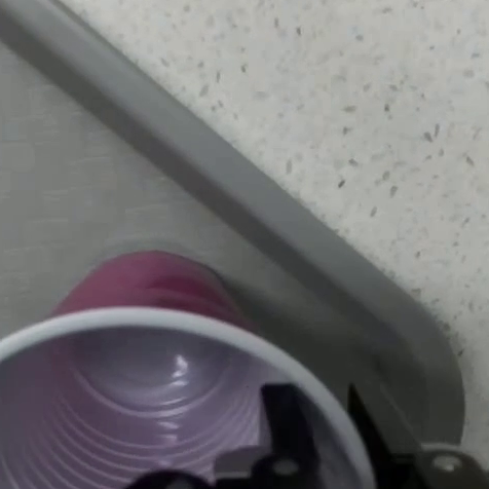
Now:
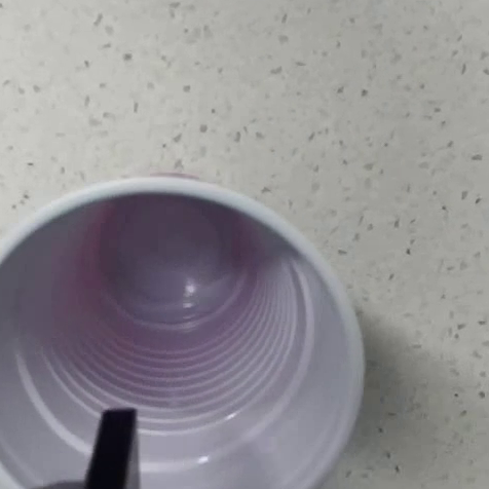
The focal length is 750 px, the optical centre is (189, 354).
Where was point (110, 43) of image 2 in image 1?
out of view
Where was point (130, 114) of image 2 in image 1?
out of view
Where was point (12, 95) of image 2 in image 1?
out of view
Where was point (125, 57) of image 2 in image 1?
out of view
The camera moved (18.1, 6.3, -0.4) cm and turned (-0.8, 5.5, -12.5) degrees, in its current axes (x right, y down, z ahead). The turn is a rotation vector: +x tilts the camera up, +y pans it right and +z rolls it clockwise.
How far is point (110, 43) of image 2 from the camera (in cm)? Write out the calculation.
In image 1: out of view, so can't triangulate
Depth by eye ≈ 25.0 cm
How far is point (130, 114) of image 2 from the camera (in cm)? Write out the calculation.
In image 1: out of view, so can't triangulate
Depth by eye ≈ 25.8 cm
